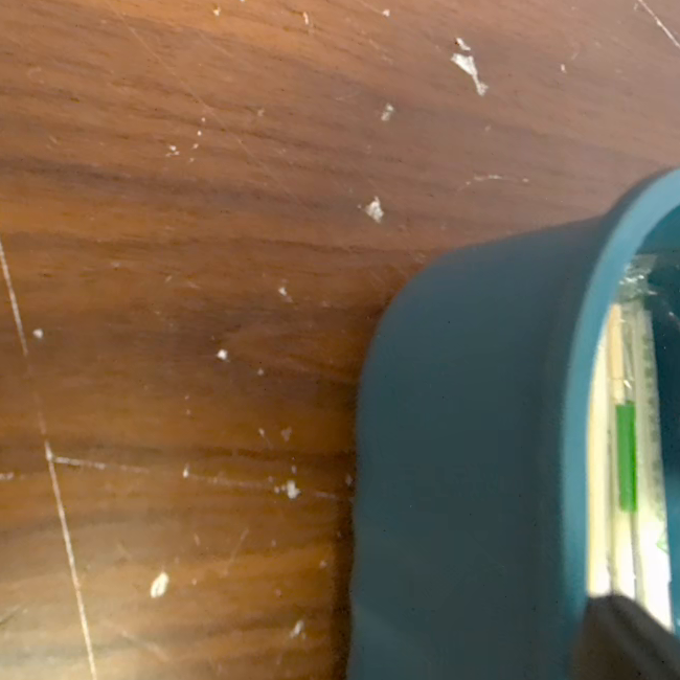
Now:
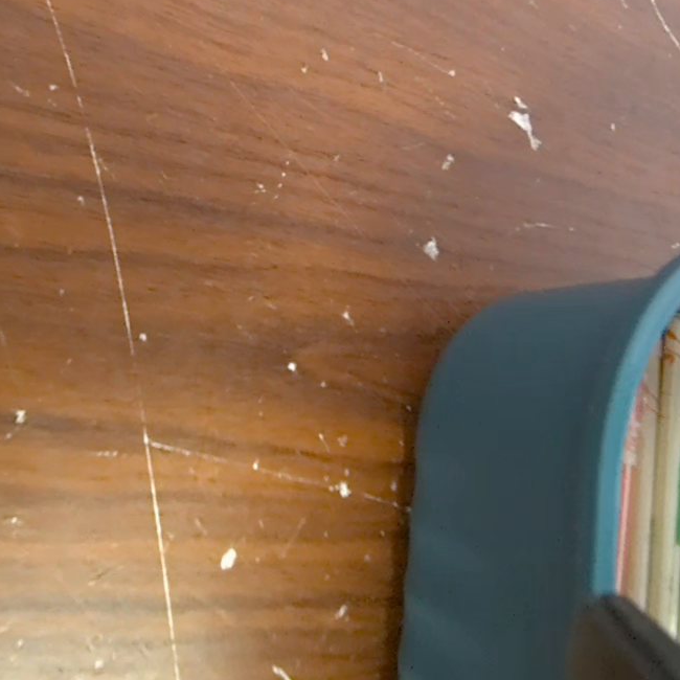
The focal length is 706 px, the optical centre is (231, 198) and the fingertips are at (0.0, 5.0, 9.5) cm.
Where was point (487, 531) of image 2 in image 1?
[439, 520]
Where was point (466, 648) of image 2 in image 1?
[418, 657]
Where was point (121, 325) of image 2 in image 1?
[10, 321]
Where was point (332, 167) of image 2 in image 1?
[255, 123]
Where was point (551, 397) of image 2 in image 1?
[504, 358]
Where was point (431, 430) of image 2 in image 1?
[369, 411]
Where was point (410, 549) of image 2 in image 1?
[355, 551]
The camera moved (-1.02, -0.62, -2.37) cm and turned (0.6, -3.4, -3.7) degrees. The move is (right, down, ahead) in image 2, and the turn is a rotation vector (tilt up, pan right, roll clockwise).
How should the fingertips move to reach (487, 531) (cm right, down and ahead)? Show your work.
Same point in image 1: (439, 520)
Lens distortion: small, but non-square pixels can throw off triangulation
Depth ≈ 15.3 cm
Right of the camera ≈ 5.5 cm
Down from the camera ≈ 6.7 cm
Offset = (right, down, depth) − fingertips = (5.5, 6.7, 15.3) − (0.0, 5.0, 9.5) = (5.5, 1.7, 5.8) cm
If I closed now, would that point be between the fingertips? no
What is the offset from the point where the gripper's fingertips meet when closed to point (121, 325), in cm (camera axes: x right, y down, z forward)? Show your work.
Same point in image 1: (10, 321)
Lens distortion: small
Corrected for the turn = (10, 321) rotated by (-0.6, 3.4, 3.7) degrees = (47, 314)
Disparity in x = 47 − 121 = -74 px
Pixels from centre = 47 − 231 = -184 px
Depth = (focal length × move right − pixels from centre × move ahead) / disparity = (706 × (-1.02) − (-184) × (-2.37)) / (-74) = (-720.12 − 436.08) / (-74) = -1156.2 / (-74) = 15.6 cm
Right of the camera ≈ -2.4 cm
Down from the camera ≈ 2.6 cm
Offset = (right, down, depth) − fingertips = (-2.4, 2.6, 15.6) − (0.0, 5.0, 9.5) = (-2.4, -2.4, 6.1) cm
If I closed now, would that point be between the fingertips? no
